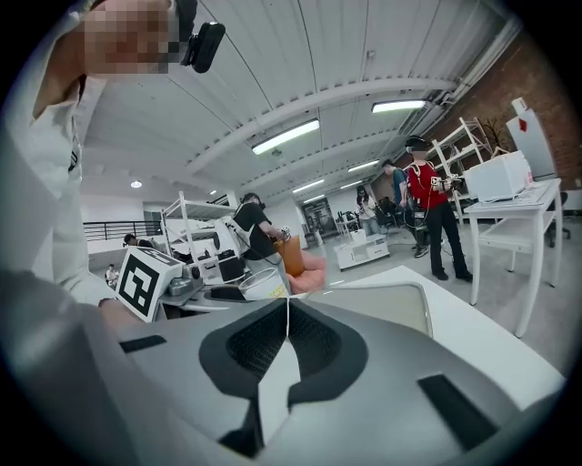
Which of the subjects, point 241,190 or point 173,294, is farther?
point 241,190

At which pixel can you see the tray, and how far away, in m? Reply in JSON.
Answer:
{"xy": [392, 304], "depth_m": 0.266}

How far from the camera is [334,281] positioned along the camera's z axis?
7.301 ft

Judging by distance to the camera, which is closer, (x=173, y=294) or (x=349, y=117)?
(x=173, y=294)

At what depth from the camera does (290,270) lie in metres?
1.755

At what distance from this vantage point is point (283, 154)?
3.215 m

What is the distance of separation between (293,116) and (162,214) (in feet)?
8.992

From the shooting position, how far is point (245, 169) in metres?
3.358

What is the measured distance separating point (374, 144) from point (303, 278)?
474.5 centimetres

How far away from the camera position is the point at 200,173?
2638 millimetres

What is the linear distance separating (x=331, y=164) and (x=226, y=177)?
11.424 ft

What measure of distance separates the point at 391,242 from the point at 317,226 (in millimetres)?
2692

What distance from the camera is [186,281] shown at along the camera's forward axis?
0.470 feet

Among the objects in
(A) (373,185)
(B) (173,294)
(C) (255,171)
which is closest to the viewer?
(B) (173,294)

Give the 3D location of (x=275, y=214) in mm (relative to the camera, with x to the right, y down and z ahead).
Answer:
(-557, -645, 5017)

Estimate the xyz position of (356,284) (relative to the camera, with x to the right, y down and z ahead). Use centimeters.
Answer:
(23.3, 18.6, 44.2)

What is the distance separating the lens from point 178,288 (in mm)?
125

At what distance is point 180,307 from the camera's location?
11.2 centimetres
